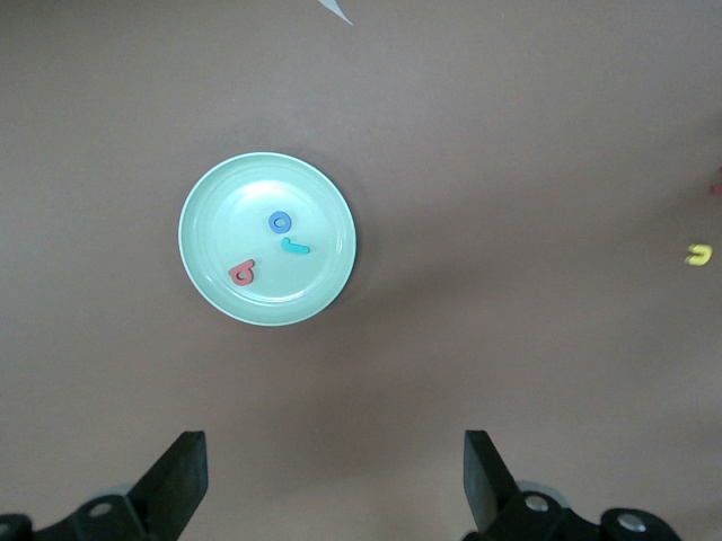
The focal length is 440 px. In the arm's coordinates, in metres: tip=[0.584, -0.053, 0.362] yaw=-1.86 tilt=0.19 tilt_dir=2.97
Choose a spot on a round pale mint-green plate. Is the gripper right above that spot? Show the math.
Round pale mint-green plate: at (239, 209)
Going straight down, the gripper lands at: (347, 245)
Gap right in the image ≈ -0.122 m
Gap up in the image ≈ 0.043 m
Image right, in the arm's axes = (cos(yaw), sin(yaw)) = (cos(-1.86), sin(-1.86)) = (-0.285, -0.958)
Image up, in the arm's axes = (-sin(yaw), cos(yaw)) = (0.958, -0.285)
Move = gap right × image right + gap up × image up = -0.122 × (-0.285, -0.958) + 0.043 × (0.958, -0.285) = (0.076, 0.105) m
Goal = tip + move = (0.584, -0.053) + (0.076, 0.105) = (0.660, 0.052) m
Length of the move = √(0.076² + 0.105²) = 0.130 m
Lined up (within 0.02 m)? 0.130 ≥ 0.02, so no
